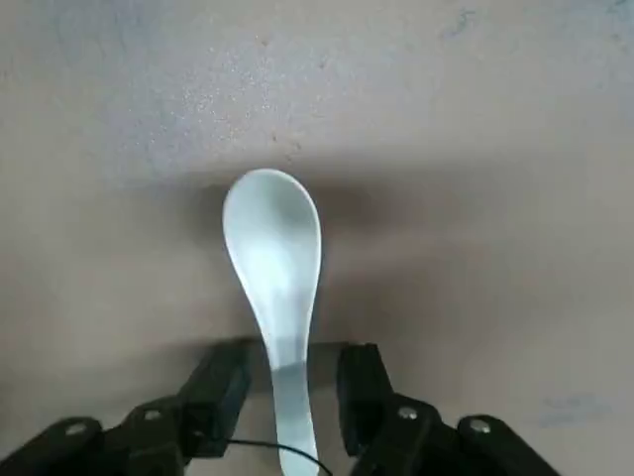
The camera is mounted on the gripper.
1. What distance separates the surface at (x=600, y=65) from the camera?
143 mm
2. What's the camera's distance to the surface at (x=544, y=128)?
148 mm
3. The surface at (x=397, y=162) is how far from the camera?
149 mm
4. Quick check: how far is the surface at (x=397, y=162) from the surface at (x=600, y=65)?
84 mm
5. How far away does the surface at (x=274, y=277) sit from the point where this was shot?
150 mm
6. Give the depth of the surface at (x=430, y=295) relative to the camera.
162 mm
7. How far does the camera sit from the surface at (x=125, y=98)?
141 mm
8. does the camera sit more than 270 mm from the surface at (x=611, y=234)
no
